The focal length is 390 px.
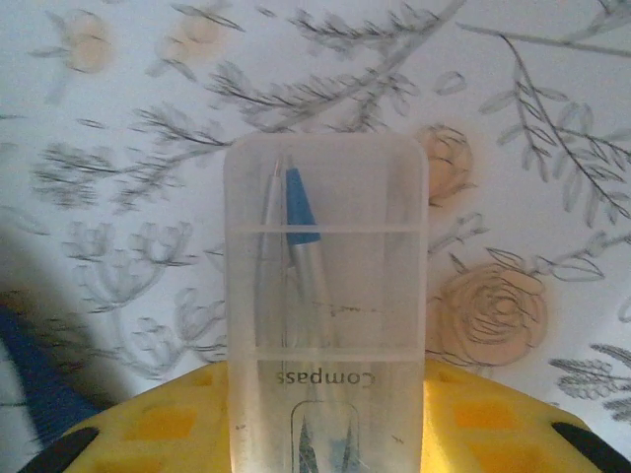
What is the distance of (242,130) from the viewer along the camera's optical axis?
3.79 inches

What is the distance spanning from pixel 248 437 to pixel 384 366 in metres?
0.029

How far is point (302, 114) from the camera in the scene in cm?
9.5

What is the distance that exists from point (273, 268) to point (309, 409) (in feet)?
0.098

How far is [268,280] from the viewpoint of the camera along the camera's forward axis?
7.8cm

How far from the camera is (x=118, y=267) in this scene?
102 millimetres

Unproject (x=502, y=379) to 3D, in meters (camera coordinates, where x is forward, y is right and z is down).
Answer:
(0.096, 0.046, 0.036)

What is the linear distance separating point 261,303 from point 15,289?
7.7 centimetres

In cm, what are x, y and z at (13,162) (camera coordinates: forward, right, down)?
(10.2, -8.2, -2.0)

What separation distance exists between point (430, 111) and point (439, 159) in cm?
1.2

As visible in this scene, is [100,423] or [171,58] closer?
[100,423]

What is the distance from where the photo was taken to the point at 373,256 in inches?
3.08

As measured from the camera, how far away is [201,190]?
0.098 meters

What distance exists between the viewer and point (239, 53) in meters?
0.095

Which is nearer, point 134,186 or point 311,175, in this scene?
point 311,175

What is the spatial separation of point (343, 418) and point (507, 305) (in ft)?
0.160

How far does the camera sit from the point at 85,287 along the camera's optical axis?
0.338 ft

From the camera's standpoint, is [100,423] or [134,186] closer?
[100,423]

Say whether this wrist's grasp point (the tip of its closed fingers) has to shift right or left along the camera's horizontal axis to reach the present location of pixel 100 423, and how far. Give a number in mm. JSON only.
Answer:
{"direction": "left", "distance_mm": 38}

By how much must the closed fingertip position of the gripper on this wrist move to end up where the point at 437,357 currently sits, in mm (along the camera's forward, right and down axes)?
(4, 29, -5)

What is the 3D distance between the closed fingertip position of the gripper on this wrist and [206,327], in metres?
0.034

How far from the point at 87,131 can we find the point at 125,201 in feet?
0.068

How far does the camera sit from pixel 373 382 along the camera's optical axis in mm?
78

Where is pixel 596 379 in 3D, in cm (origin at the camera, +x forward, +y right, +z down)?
(9.4, 6.9, 3.6)
